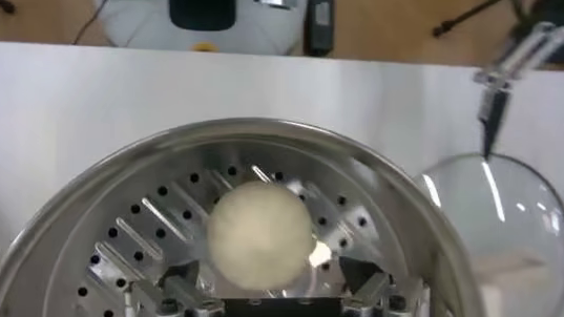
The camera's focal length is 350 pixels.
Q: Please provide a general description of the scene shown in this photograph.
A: A round metal vessel with a perforated base sits on a white surface, and a pale, rounded item rests inside it. The robot's gripper is visible at the lower edge, while a transparent, round lid-like object and part of another mechanical arm appear on the right. Various items can be seen beyond the far edge of the white surface, against a brown background.
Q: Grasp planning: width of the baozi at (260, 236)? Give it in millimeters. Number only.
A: 73
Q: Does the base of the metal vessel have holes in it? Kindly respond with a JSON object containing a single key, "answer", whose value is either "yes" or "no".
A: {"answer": "yes"}
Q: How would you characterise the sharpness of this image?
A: The image is somewhat soft and blurry.
